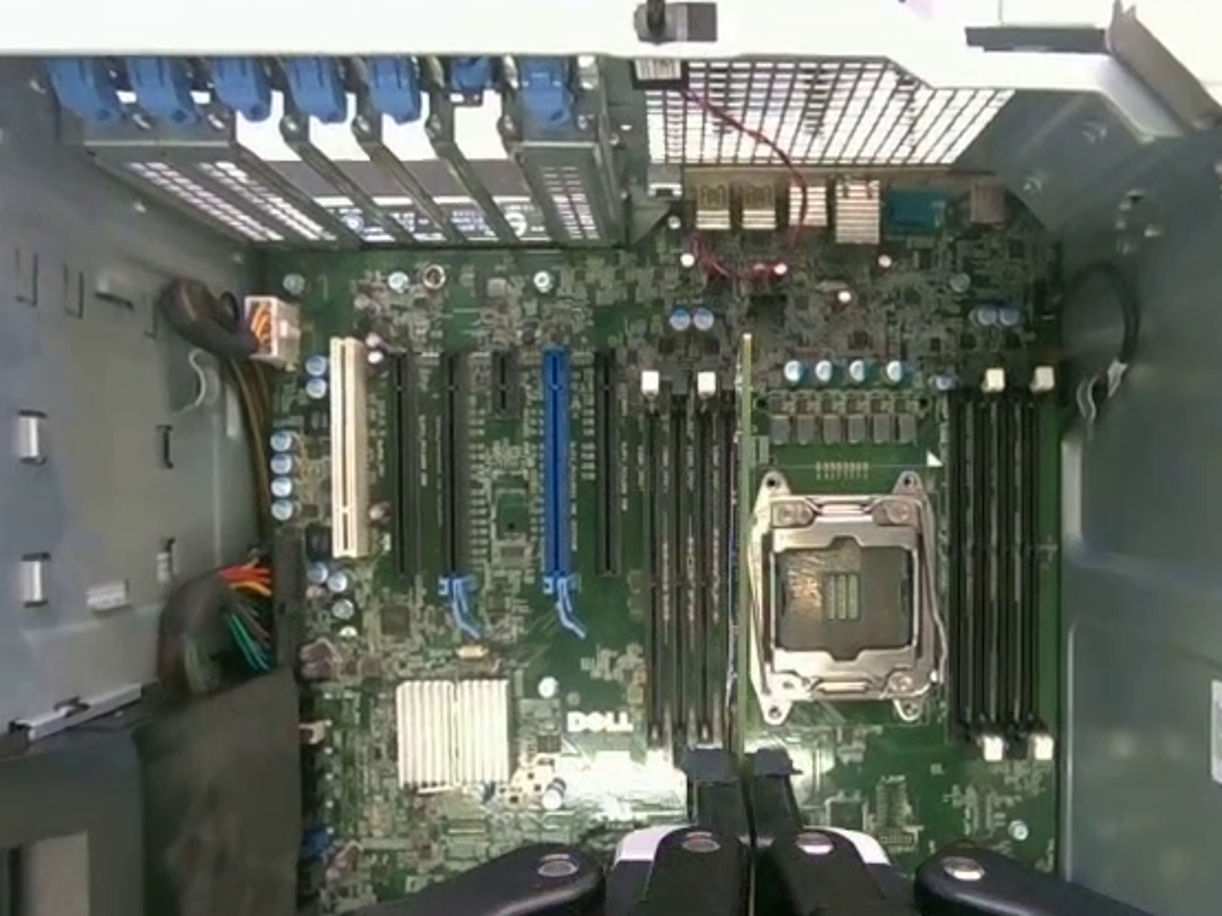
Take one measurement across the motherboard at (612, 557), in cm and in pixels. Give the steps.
True size ≈ 31.4 cm
Opposite edges: (285, 583), (1058, 523)
Size in the image = sqrt((1058 - 285)^2 + (583 - 523)^2) = 775 px
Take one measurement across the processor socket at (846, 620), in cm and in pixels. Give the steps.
True size ≈ 8.3 cm
Opposite edges: (844, 497), (848, 699)
Size in the image = sqrt((848 - 844)^2 + (699 - 497)^2) = 202 px
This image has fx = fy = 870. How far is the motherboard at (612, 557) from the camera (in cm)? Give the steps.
Depth = focal length * true size / size in the image = 870 * 31.4 / 775 = 35.2 cm
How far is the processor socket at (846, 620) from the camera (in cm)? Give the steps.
Depth = focal length * true size / size in the image = 870 * 8.3 / 202 = 35.7 cm
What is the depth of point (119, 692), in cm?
25.9
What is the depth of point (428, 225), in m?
0.322
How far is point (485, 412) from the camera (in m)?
0.352
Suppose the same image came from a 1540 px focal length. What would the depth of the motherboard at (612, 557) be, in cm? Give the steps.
Depth = focal length * true size / size in the image = 1540 * 31.4 / 775 = 62.4 cm
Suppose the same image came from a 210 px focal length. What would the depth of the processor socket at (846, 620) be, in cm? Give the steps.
Depth = focal length * true size / size in the image = 210 * 8.3 / 202 = 8.6 cm
